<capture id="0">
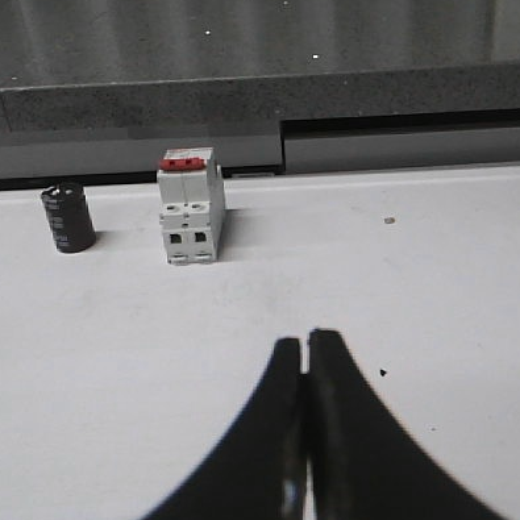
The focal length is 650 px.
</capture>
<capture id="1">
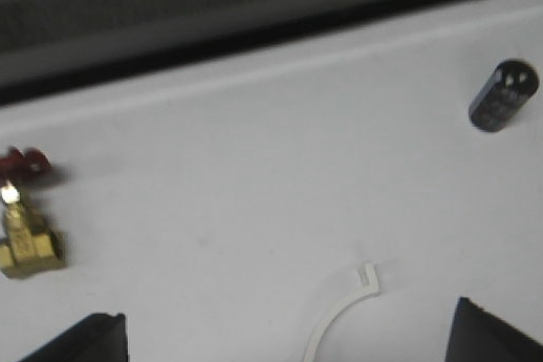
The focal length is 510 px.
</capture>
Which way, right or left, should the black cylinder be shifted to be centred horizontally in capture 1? left
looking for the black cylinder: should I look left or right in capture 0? left
